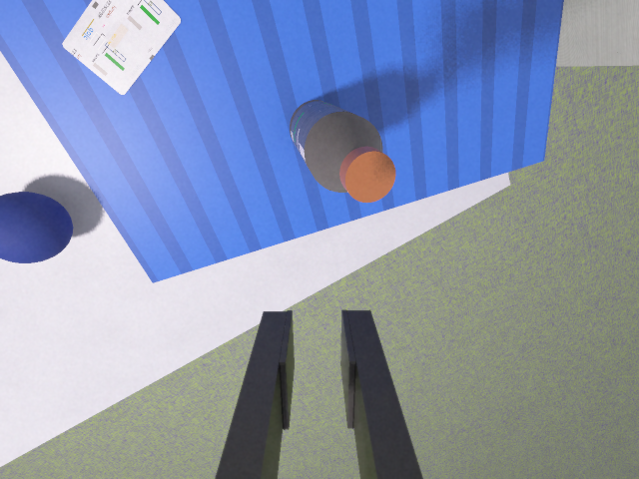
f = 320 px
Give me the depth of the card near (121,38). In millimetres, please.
268 millimetres.

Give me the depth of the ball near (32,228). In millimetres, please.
272 millimetres.

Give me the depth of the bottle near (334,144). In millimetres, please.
199 millimetres.

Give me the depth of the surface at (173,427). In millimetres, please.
1432 millimetres.

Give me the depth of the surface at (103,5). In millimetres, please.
256 millimetres.

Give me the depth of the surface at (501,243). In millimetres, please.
1288 millimetres.

